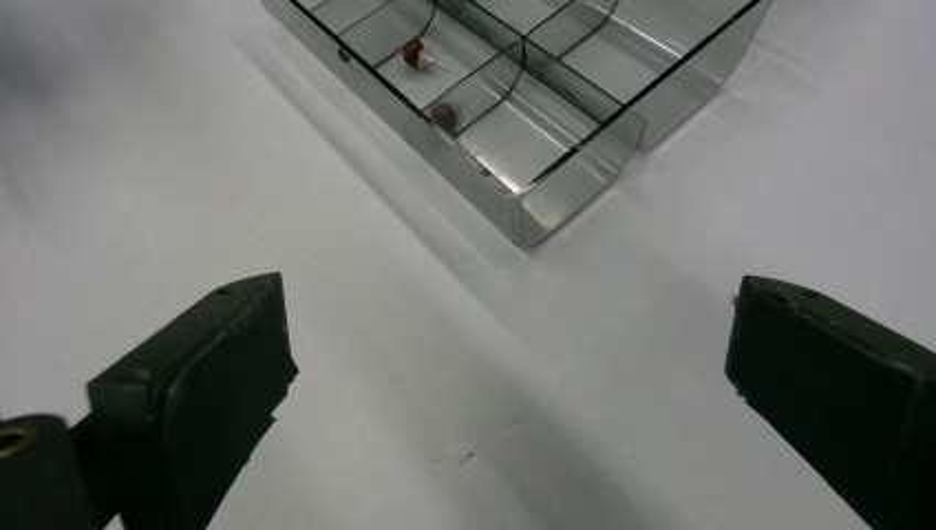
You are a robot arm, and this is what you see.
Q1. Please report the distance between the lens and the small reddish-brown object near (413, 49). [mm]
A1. 213

